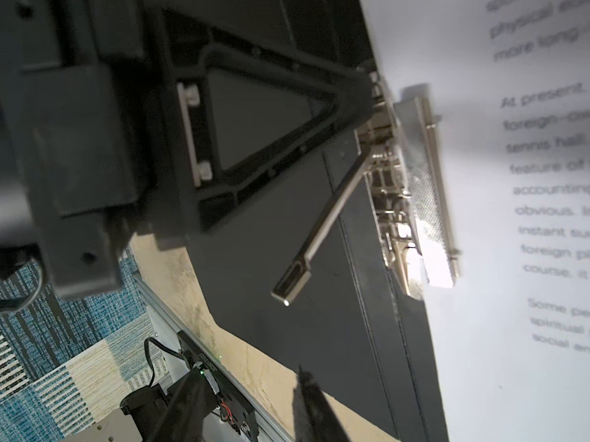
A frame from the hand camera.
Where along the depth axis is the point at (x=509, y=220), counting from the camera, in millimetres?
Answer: 123 millimetres.
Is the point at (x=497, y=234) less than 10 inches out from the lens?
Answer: yes
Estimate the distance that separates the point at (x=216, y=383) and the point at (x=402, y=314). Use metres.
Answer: They're about 0.375 metres apart.
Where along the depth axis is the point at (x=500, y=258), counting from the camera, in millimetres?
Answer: Somewhere near 131 millimetres.
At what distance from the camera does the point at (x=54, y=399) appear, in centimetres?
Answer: I'd say 62.2 centimetres.
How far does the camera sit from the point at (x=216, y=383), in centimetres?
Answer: About 46.4 centimetres.
